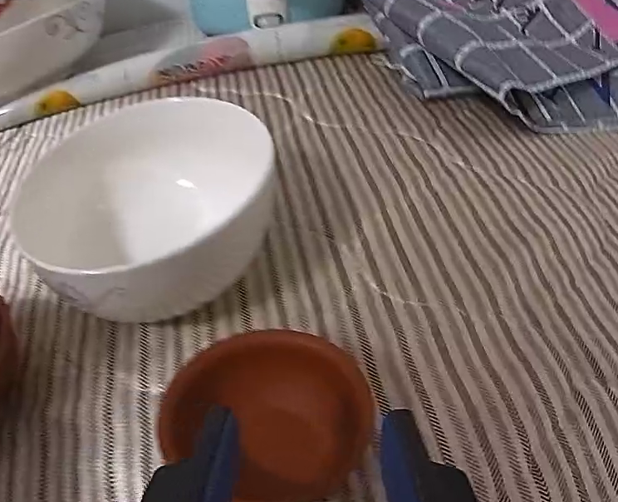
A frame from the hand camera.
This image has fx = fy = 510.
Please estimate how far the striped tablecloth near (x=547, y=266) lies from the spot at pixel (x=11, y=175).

~0.351 m

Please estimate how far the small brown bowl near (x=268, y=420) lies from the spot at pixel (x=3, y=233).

~0.216 m

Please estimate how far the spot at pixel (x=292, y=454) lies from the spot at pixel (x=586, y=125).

~0.304 m

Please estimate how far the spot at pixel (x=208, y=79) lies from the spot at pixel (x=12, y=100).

~0.171 m

